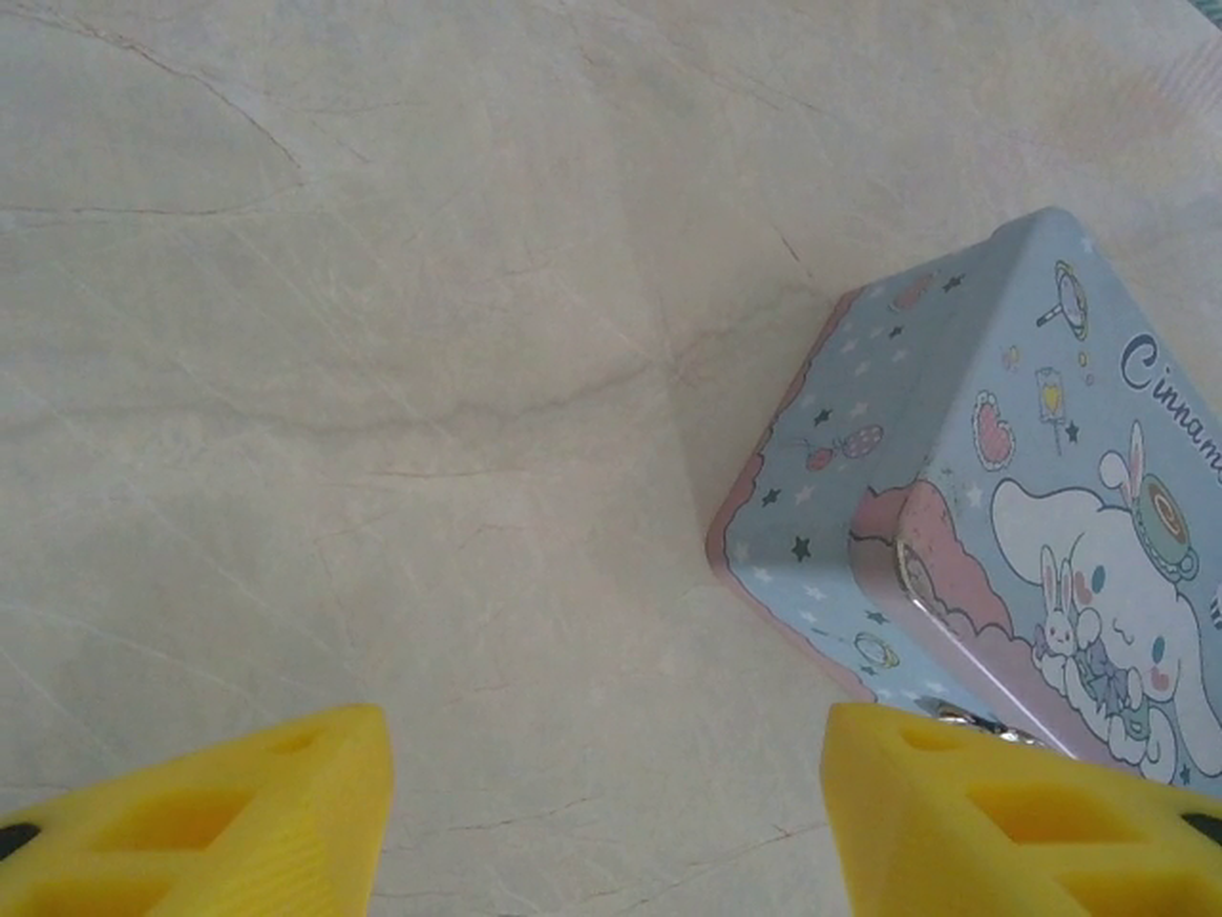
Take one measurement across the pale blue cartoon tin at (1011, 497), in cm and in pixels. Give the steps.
Actual span ≈ 13.6 cm
Edge pixels: (954, 701), (1086, 234)
Span in the image = √((1086 − 954)² + (701 − 234)²) = 485 px
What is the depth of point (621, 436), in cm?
22.0
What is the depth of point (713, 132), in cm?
24.9
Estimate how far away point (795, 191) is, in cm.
26.5
